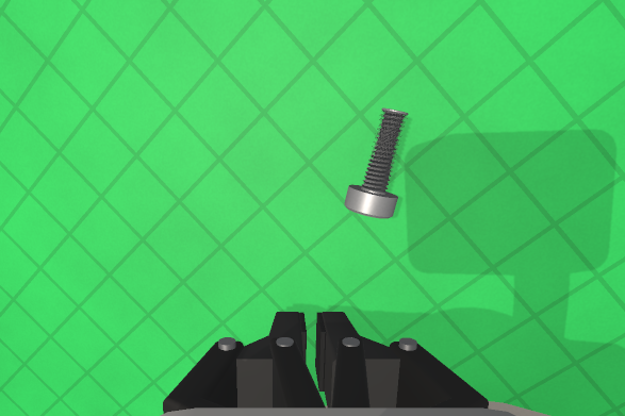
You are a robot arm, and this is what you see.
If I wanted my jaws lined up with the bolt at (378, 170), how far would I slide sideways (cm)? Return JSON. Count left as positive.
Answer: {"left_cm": -1.9}
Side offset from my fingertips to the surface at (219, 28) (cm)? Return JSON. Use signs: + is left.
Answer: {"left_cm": 2.8}
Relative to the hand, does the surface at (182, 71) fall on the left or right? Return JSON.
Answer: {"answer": "left"}
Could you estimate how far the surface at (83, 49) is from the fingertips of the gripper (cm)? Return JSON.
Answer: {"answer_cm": 12.2}
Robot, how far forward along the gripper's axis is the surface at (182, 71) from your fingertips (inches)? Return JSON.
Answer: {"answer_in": 0.7}
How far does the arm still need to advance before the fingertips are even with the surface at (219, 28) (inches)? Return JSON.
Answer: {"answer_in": 0.6}
